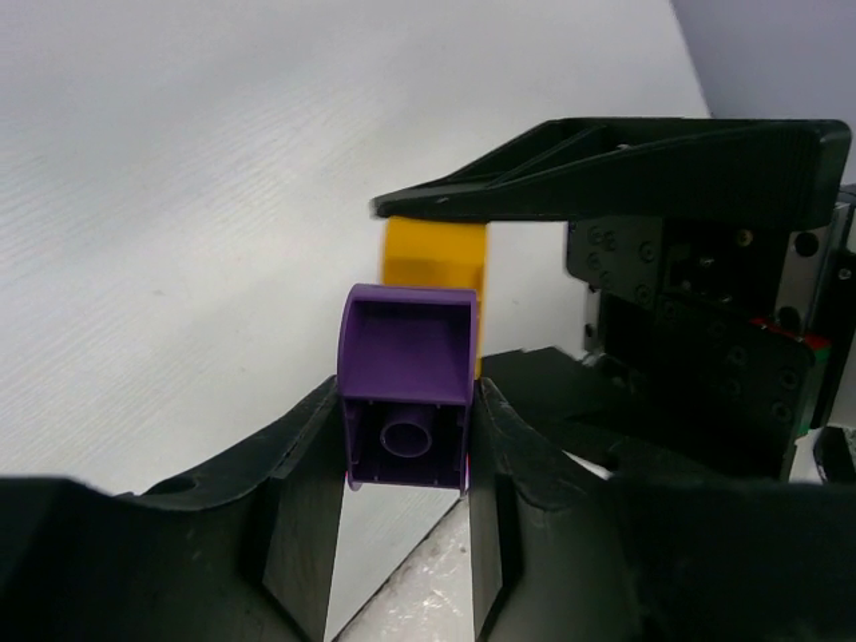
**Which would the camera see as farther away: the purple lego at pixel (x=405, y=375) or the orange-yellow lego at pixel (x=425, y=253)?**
The orange-yellow lego

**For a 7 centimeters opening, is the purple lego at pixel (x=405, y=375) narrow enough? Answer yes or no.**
Yes

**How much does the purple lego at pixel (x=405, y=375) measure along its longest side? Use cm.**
5.1 centimeters

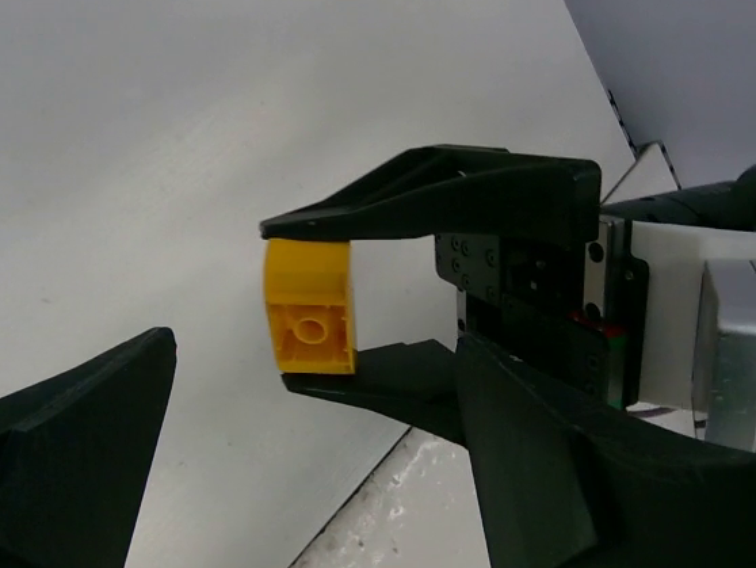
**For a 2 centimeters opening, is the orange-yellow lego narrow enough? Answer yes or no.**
No

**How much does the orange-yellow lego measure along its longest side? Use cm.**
5.2 centimeters

